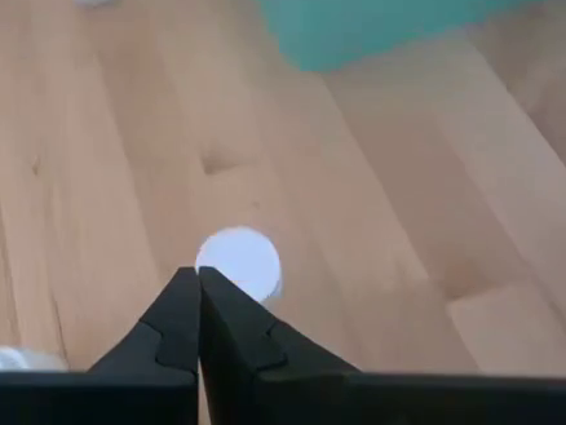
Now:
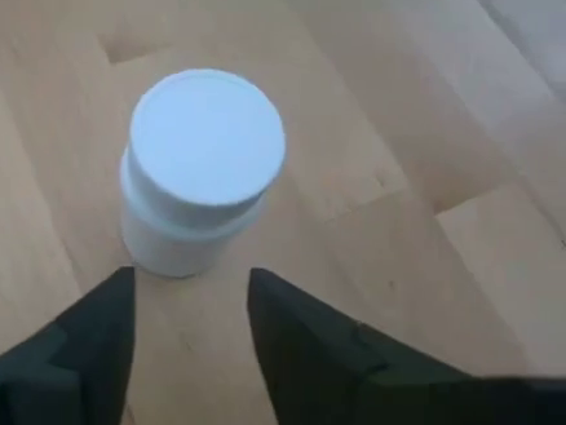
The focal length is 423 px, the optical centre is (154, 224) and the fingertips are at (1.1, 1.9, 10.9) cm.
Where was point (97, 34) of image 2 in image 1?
[199, 152]
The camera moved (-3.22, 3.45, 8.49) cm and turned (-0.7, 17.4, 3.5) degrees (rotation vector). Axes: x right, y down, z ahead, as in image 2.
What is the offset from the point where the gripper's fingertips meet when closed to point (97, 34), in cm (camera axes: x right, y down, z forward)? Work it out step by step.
Match in image 1: (199, 152)
Lens distortion: small
Corrected for the turn = (199, 152) rotated by (0.7, -17.4, -3.5) degrees = (65, 147)
Disparity in y = 147 − 34 = 113 px
Pixels from centre = 147 − 224 = -77 px
Depth = (focal length × move down − pixels from centre × move ahead) ÷ disparity = (423 × 3.45 − (-77) × 8.49) ÷ 113 = (1459.35 − (-653.73)) ÷ 113 = 2113.08 ÷ 113 = 18.7 cm
Right of the camera = (x − centre x) × depth ÷ focal length = (97 − 154) × 18.7 ÷ 423 = -2.5 cm
Down from the camera = (y − centre y) × depth ÷ focal length = (34 − 224) × 18.7 ÷ 423 = -8.4 cm
From the fingertips = (right, down, depth) − fingertips = (-2.5, -8.4, 18.7) − (1.1, 1.9, 10.9) = (-3.6, -10.3, 7.8) cm
Would closing now pinch that exact spot? no
